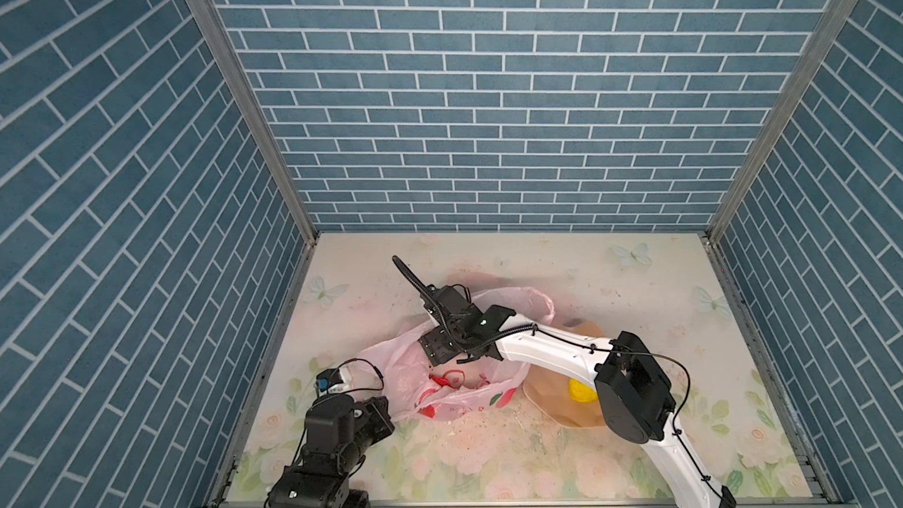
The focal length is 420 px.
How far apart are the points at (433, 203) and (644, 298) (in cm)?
62.7
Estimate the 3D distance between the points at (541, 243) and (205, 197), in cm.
80.4
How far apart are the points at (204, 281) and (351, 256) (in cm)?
40.7
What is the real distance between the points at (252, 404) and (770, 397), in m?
1.155
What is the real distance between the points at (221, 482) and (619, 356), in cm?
82.9
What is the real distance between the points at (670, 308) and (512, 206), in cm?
49.9
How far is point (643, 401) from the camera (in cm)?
56.7
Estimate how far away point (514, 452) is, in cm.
85.2
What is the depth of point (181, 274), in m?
0.756
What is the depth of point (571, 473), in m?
0.824
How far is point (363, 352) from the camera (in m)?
0.802
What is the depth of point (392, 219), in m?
1.243
